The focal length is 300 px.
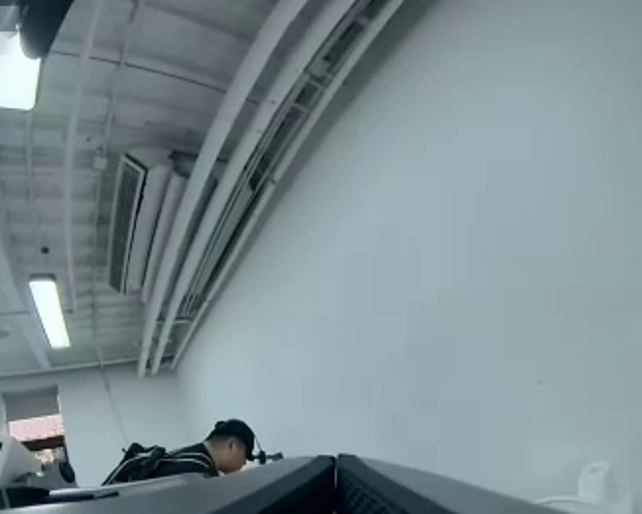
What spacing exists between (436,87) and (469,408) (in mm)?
1232

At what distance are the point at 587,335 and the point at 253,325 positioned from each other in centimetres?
190.4

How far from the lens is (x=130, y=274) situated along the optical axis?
6.964ft

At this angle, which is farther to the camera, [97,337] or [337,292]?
[97,337]

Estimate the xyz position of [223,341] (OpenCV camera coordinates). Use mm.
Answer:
(-846, 705, 2429)

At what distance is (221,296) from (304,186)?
4.283 feet

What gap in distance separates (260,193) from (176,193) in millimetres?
502

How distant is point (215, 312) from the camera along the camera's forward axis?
255.7cm

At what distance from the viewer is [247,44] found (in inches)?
55.75

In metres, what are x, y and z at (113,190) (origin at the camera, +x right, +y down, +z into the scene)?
(-1.353, -0.480, 1.783)

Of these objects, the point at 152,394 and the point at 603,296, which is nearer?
the point at 603,296

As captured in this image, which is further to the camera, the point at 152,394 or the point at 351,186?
the point at 152,394

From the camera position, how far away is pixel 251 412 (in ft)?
6.819

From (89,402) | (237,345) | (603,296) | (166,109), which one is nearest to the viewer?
(603,296)

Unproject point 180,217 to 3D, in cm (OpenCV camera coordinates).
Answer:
(-84.1, -25.3, 173.9)

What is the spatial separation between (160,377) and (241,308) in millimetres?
2462

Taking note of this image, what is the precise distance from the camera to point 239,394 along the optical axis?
2.229 meters

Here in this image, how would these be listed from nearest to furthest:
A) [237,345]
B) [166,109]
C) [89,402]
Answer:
[166,109], [237,345], [89,402]

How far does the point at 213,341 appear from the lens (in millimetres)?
2598

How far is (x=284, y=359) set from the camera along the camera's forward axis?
1.749m

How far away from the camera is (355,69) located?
4.686ft

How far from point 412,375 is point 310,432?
0.847 meters

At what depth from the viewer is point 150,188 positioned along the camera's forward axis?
5.337 ft
